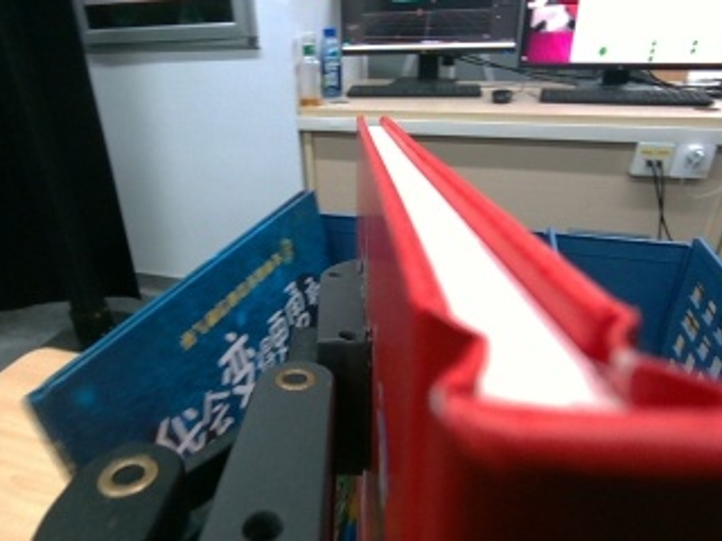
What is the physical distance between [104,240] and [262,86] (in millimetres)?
717

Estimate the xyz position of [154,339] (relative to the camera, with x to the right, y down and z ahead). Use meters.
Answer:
(-0.085, 0.028, 0.198)

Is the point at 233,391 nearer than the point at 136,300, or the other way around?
the point at 233,391

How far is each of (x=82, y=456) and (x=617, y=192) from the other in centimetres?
145.6

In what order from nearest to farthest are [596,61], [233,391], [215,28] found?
[233,391] < [215,28] < [596,61]

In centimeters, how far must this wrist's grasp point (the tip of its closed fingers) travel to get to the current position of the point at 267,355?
17.6

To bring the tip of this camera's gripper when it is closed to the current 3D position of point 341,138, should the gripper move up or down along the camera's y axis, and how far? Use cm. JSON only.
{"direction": "up", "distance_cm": 40.6}

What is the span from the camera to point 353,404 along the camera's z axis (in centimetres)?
9.4

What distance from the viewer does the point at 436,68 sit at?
1769mm

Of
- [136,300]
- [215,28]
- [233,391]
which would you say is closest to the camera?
[233,391]

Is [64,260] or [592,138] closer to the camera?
[592,138]

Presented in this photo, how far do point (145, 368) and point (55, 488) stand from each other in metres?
0.386

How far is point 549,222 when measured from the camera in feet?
4.720

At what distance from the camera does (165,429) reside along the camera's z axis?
0.201 metres

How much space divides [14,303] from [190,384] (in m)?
1.790

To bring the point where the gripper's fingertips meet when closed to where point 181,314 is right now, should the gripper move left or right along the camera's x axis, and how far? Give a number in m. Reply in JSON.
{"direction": "left", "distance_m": 0.084}

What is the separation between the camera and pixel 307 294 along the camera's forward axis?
0.319 m

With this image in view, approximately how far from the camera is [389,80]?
6.268 ft

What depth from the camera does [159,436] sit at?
0.649ft

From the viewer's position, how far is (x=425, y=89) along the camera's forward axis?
1608mm

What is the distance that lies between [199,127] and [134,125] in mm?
250

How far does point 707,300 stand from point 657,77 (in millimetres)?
1621

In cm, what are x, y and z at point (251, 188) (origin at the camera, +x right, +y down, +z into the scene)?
(-36.6, -27.5, 162.6)

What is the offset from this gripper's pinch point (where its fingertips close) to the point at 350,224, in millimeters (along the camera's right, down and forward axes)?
(-13, -40, 242)

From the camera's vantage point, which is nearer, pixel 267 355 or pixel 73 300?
pixel 267 355

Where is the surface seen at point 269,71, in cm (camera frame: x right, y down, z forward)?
(-26.8, -58.6, 142.6)

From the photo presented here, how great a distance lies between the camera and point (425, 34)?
5.416ft
